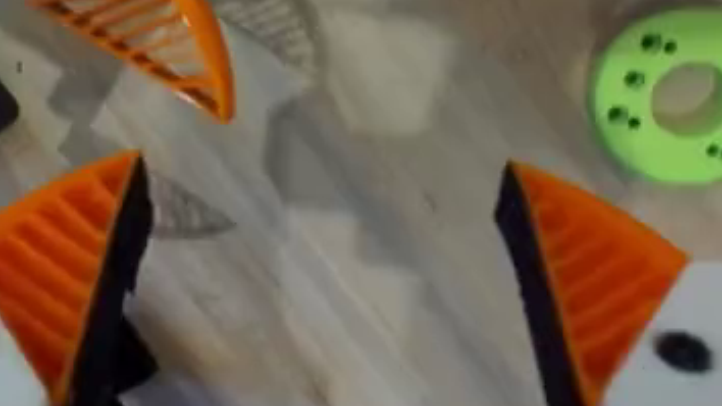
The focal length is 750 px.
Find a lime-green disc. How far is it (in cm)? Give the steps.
Location: (684, 147)
Edge pixels: (689, 9), (689, 182)
Size in pixels = 182 - 9 = 173 px
Physical size: about 8.5 cm
Depth = focal length * physical size / size in pixels = 750 * 8.5 / 173 = 36.8 cm
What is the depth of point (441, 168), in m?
0.408
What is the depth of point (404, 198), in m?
0.415
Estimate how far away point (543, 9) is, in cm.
38.5
